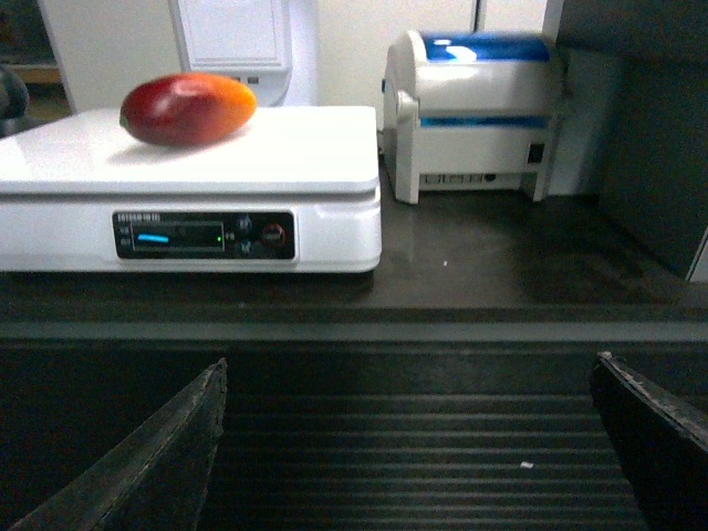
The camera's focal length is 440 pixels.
How far back from the lens is the mango at (188, 108), in inches?
Answer:
14.0
What's the depth to the spot at pixel (643, 506), in inches?
Answer:
3.4
From where this photo was taken, how far away is the spot at pixel (670, 427), in inches?
Answer:
3.1
